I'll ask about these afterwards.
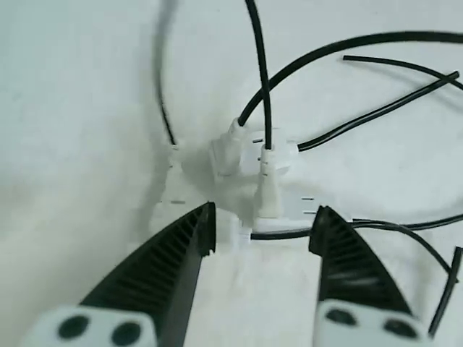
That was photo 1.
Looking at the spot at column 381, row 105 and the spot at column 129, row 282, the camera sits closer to the spot at column 129, row 282.
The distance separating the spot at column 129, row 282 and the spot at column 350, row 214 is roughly 158 mm.
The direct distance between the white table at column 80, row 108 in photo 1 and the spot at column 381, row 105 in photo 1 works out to 216 mm.
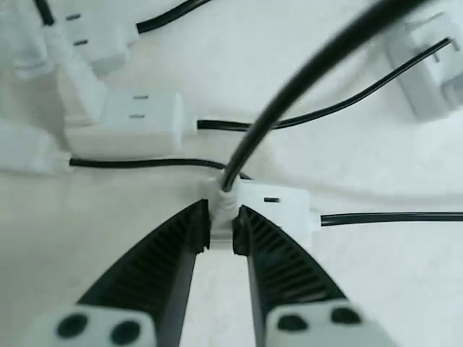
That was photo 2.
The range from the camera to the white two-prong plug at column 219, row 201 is 132 mm.
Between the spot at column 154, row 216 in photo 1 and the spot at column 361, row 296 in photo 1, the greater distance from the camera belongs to the spot at column 154, row 216 in photo 1.
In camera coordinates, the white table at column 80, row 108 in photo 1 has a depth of 234 mm.
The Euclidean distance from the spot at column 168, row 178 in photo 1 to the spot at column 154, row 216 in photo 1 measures 27 mm.
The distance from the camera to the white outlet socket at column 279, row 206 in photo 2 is 161 mm.
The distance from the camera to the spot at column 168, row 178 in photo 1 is 217 mm.
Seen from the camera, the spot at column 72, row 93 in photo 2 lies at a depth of 146 mm.
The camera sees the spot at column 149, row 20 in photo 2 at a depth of 173 mm.
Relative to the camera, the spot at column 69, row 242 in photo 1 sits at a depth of 205 mm.
